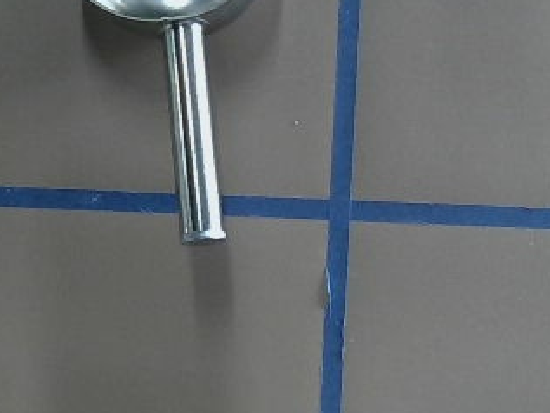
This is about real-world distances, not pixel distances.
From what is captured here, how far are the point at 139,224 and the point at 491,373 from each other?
0.18 m

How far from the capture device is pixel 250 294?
1.258ft

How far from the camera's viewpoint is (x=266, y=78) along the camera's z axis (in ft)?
1.27

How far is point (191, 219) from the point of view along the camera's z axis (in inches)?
13.00

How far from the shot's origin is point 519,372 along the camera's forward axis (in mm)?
376

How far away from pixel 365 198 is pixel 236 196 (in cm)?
6.1

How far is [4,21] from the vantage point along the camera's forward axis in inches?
15.58

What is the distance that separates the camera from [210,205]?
13.05 inches

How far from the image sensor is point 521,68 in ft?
1.26

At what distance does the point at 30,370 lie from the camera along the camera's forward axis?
387 millimetres

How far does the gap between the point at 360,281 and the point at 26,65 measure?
0.19m

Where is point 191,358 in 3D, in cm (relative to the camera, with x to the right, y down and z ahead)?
(-4.0, 7.3, 38.3)

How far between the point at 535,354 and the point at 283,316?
0.391 ft

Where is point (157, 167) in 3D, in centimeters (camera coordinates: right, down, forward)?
(-5.7, -1.9, 38.9)

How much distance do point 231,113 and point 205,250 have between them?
0.07 meters

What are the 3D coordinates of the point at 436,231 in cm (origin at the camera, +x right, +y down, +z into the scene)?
(7.6, 1.2, 38.1)

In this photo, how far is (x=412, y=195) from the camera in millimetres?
382

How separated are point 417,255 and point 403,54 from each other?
96mm
